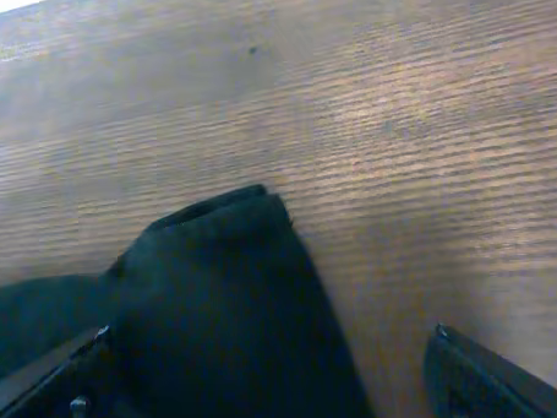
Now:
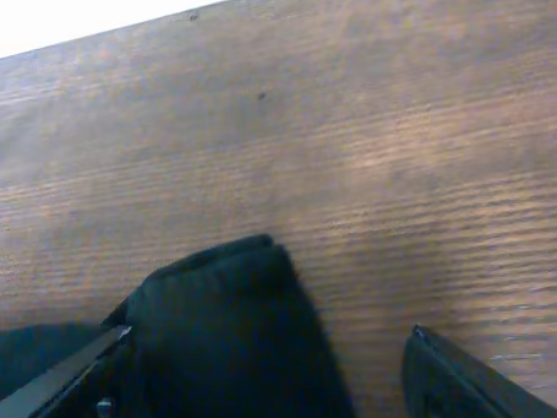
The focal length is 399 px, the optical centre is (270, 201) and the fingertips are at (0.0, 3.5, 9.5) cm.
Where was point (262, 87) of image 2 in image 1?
[253, 41]
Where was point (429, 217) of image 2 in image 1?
[418, 164]
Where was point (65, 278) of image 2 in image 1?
[64, 235]
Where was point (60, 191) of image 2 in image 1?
[54, 151]
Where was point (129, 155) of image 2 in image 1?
[121, 112]
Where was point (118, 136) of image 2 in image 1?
[109, 94]
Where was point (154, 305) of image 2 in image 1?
[151, 259]
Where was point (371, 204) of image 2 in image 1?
[363, 153]
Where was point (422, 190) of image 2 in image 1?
[413, 138]
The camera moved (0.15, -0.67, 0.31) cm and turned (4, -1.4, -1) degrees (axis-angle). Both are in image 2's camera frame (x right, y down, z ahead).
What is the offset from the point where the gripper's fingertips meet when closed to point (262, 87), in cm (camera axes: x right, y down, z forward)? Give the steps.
Match in image 1: (253, 41)
Lens distortion: small
With the camera's turn undone = (253, 41) rotated by (-4, 1.4, 1) degrees = (266, 72)
Shift in y = 72 - 87 = -15 px
Pixels from centre = 72 - 201 = -129 px
Depth = (focal length * move down - pixels from centre * move ahead) / shift = (399 * (-0.67) - (-129) * 0.31) / (-15) = (-267.33 - (-39.99)) / (-15) = -227.34 / (-15) = 15.2 cm
Right of the camera = (x - centre x) * depth / focal length = (262 - 270) * 15.2 / 399 = -0.3 cm
Down from the camera = (y - centre y) * depth / focal length = (87 - 201) * 15.2 / 399 = -4.3 cm
Offset = (right, down, depth) - fingertips = (-0.3, -4.3, 15.2) - (0.0, 3.5, 9.5) = (-0.3, -7.8, 5.7) cm
Is that point where the fingertips would close? no
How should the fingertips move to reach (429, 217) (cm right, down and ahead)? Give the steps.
Match in image 1: (418, 164)
Lens distortion: small
With the camera's turn undone = (418, 164) rotated by (-4, 1.4, 1) degrees = (429, 194)
Shift in y = 194 - 217 = -23 px
Pixels from centre = 194 - 201 = -7 px
Depth = (focal length * move down - pixels from centre * move ahead) / shift = (399 * (-0.67) - (-7) * 0.31) / (-23) = (-267.33 - (-2.17)) / (-23) = -265.16 / (-23) = 11.5 cm
Right of the camera = (x - centre x) * depth / focal length = (429 - 270) * 11.5 / 399 = 4.6 cm
Down from the camera = (y - centre y) * depth / focal length = (217 - 201) * 11.5 / 399 = 0.5 cm
Offset = (right, down, depth) - fingertips = (4.6, 0.5, 11.5) - (0.0, 3.5, 9.5) = (4.6, -3.0, 2.0) cm
Is that point where the fingertips would close? no
